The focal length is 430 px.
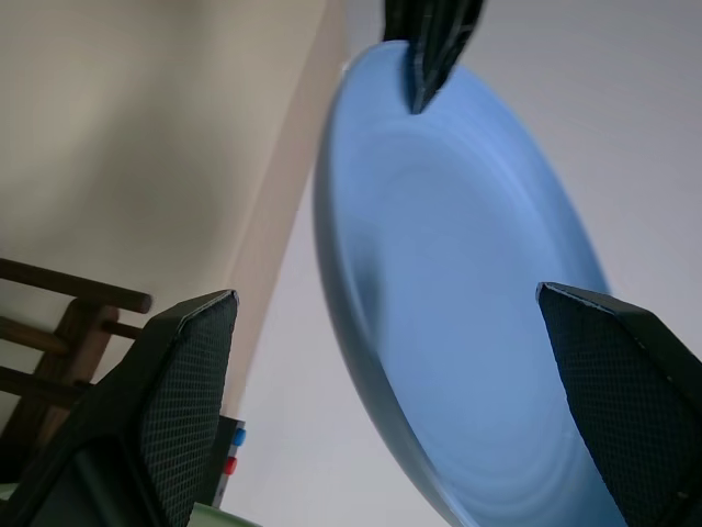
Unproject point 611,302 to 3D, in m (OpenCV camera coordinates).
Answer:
(0.050, 0.007, 0.080)

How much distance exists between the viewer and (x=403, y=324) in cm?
13.7

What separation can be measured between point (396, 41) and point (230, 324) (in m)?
0.129

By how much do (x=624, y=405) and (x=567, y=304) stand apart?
0.080ft

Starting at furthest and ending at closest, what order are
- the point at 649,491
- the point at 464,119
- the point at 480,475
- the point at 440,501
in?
1. the point at 464,119
2. the point at 480,475
3. the point at 440,501
4. the point at 649,491

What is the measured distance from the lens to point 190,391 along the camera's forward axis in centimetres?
7.2

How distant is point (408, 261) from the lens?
150 millimetres

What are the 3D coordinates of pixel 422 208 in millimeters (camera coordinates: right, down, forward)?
(31, -22, 168)

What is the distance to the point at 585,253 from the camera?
0.228 meters

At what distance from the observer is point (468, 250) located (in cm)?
18.3

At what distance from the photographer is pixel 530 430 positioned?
5.94 inches

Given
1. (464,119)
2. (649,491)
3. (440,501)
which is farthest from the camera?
(464,119)

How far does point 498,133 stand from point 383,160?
0.293ft

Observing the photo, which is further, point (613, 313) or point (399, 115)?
point (399, 115)

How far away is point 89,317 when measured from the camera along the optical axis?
0.852 ft

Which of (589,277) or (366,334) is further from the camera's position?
(589,277)

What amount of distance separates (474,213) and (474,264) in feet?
0.090

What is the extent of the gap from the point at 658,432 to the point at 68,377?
0.919 ft

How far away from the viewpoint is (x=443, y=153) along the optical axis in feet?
0.621

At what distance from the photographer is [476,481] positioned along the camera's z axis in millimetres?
129

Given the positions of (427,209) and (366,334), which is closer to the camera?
(366,334)

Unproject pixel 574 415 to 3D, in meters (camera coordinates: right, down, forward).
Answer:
(0.047, 0.031, 0.087)
